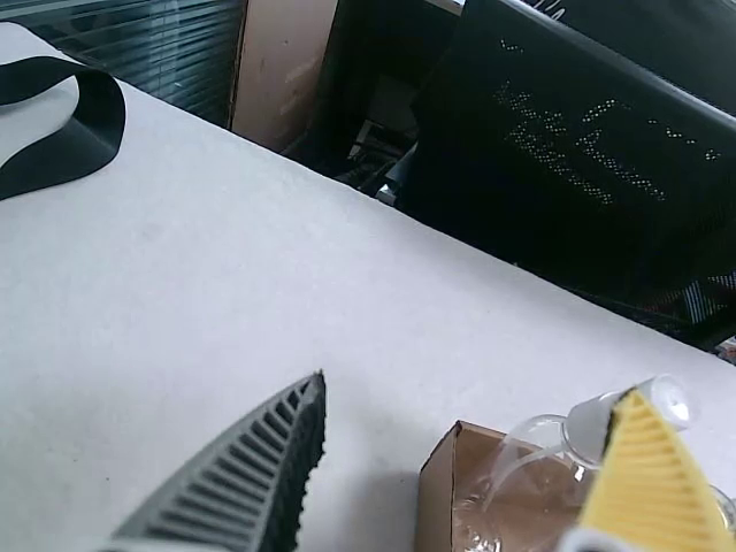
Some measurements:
Guess how far the point at (x=192, y=531) is from the lens. I need it in centimetres.
7.7

Guess how far the point at (x=508, y=408) is from the lens. I need it in centimetres.
36.3

Guess how far the point at (x=467, y=368) is from the lens. I need it in centimetres.
37.9

Guess how far the point at (x=465, y=520) is from the lens. I need it in centimetres.
26.6

Guess how far the point at (x=489, y=139) is from the lens. I need it in centimetres.
58.4

